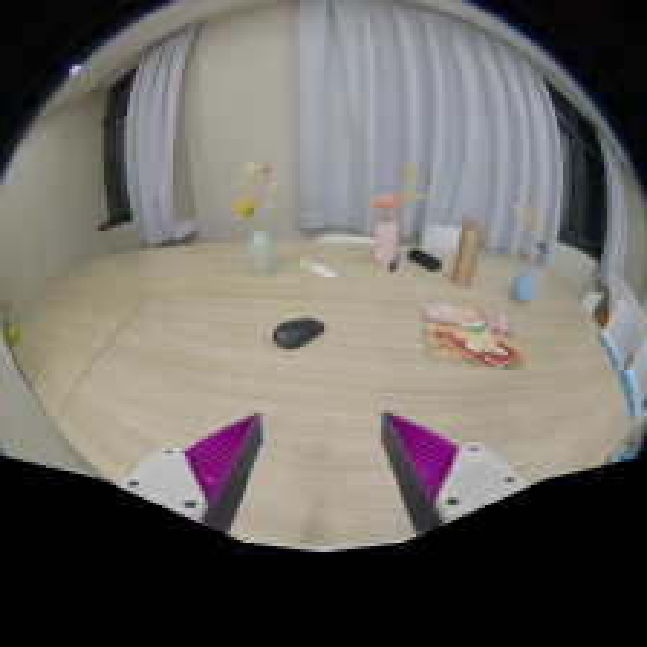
[request] What's the depth of the brown cylinder seen at (463, 255) in this frame, in meters?
[reply] 0.640 m
[request] Distance of the spot at pixel (463, 356) from the lens, in meters?
[reply] 0.456 m
[request] Say which is more distant from the camera: the dark computer mouse seen at (298, 333) or the pink vase seen at (388, 244).
[reply] the pink vase
[request] Compute the depth of the light wooden table seen at (203, 376) in camera coordinates. [meters]
[reply] 0.423 m
[request] Estimate the camera's range to the spot at pixel (249, 501). [meters]
[reply] 0.253 m
[request] Which is closer to the camera if you compare the spot at pixel (327, 379) and the pale blue bottle seen at (530, 278)?
[reply] the spot at pixel (327, 379)
